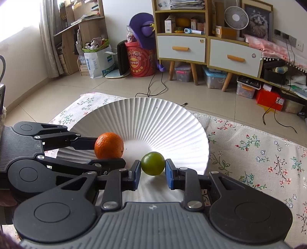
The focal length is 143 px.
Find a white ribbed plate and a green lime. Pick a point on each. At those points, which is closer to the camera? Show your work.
White ribbed plate: pixel (153, 118), depth: about 22.7 cm
Green lime: pixel (152, 163), depth: about 13.3 cm
Depths: 13.3 < 22.7
Closer: green lime
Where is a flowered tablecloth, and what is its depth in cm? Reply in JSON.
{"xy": [259, 153], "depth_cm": 18.0}
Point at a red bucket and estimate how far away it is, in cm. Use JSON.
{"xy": [141, 61], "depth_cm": 111.9}
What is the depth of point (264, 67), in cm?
62.7
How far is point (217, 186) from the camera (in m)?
0.07
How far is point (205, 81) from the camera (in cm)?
101.5
